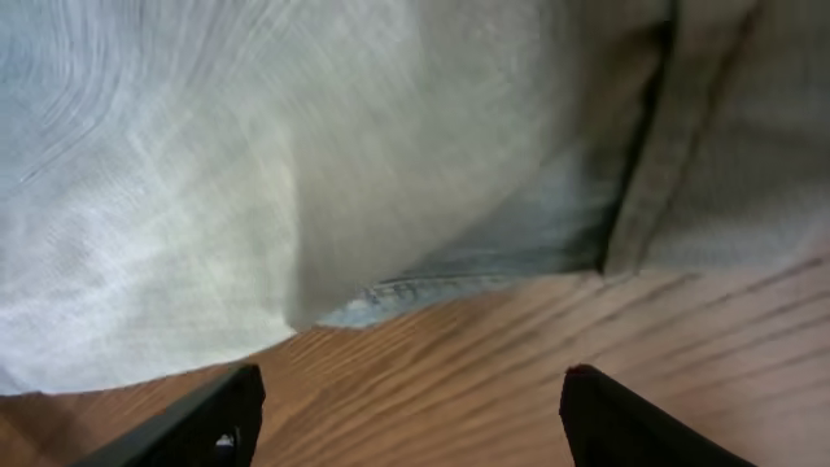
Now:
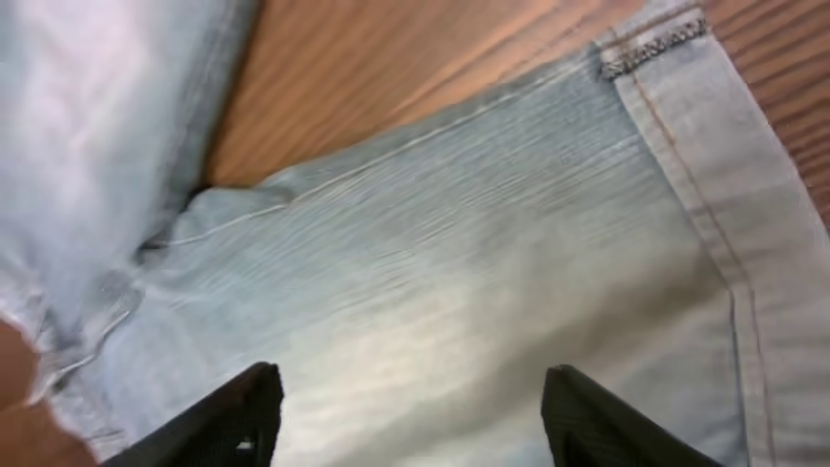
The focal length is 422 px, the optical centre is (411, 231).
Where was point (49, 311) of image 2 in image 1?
out of view
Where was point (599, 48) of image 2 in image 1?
out of view
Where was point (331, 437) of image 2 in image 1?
hidden
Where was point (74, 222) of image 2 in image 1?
out of view
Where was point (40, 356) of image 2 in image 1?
out of view
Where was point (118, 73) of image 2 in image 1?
out of view
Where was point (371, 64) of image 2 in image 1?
out of view
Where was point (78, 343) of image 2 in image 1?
out of view
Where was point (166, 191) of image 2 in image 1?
out of view
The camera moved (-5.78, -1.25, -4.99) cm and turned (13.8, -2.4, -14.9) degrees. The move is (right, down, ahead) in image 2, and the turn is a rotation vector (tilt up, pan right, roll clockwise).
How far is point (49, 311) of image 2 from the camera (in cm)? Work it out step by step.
Same point in image 1: out of view, so can't triangulate
Estimated depth ≈ 39.0 cm
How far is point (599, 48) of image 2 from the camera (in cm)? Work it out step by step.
Same point in image 1: out of view, so can't triangulate
Estimated depth ≈ 15.6 cm
